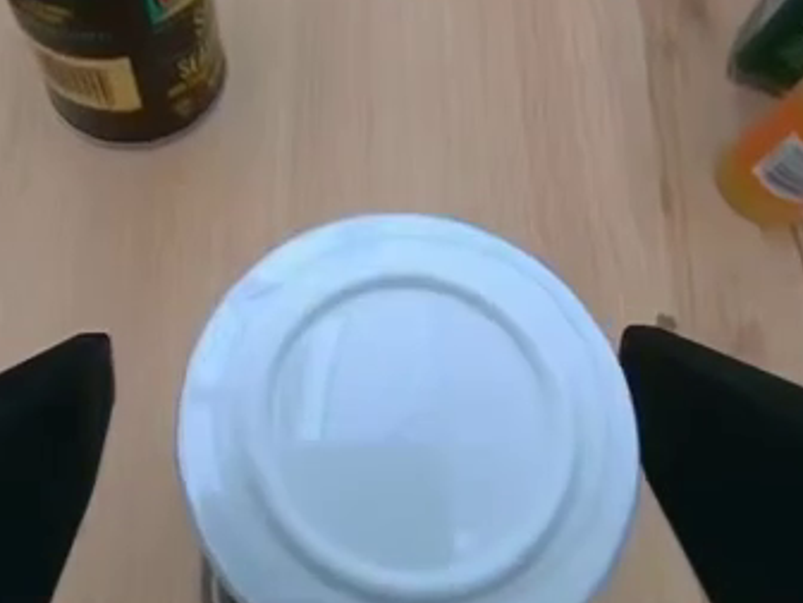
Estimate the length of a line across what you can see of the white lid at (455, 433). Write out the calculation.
True size ≈ 4.5 cm
Opposite edges: (175, 433), (636, 433)
Apparent size = 636 - 175 = 461 px
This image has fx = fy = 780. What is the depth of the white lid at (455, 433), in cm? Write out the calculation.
Distance from the camera = focal length * true size / apparent size = 780 * 4.5 / 461 = 7.6 cm
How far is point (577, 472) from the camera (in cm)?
7.4
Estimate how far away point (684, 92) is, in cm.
39.9
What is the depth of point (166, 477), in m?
0.172
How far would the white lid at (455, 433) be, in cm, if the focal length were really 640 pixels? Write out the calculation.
Distance from the camera = focal length * true size / apparent size = 640 * 4.5 / 461 = 6.2 cm
